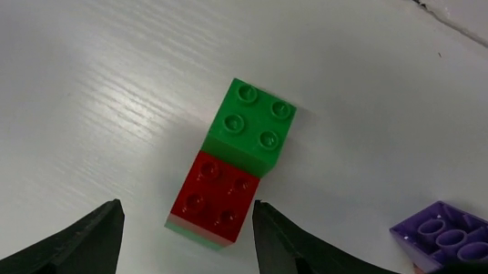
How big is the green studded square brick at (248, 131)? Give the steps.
Real span ~ 3.5 cm
Edges: (233, 164), (267, 93)
Span in the image = sqrt((267 - 233)**2 + (164 - 93)**2) = 79 px
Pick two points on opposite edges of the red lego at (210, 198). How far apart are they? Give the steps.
Real span ~ 3.2 cm
Edges: (182, 186), (246, 214)
Span in the image = sqrt((246 - 182)**2 + (214 - 186)**2) = 70 px
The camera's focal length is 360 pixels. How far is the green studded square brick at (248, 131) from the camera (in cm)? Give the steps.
Distance from the camera = focal length * real span / span in the image = 360 * 3.5 / 79 = 15.9 cm
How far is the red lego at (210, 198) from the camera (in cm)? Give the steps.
Distance from the camera = focal length * real span / span in the image = 360 * 3.2 / 70 = 16.5 cm
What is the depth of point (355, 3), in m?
0.179
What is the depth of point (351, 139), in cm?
19.1
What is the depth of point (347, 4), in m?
0.179
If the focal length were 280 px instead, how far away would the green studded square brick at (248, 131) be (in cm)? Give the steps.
Distance from the camera = focal length * real span / span in the image = 280 * 3.5 / 79 = 12.4 cm
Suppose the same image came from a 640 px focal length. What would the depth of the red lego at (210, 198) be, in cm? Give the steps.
Distance from the camera = focal length * real span / span in the image = 640 * 3.2 / 70 = 29.3 cm
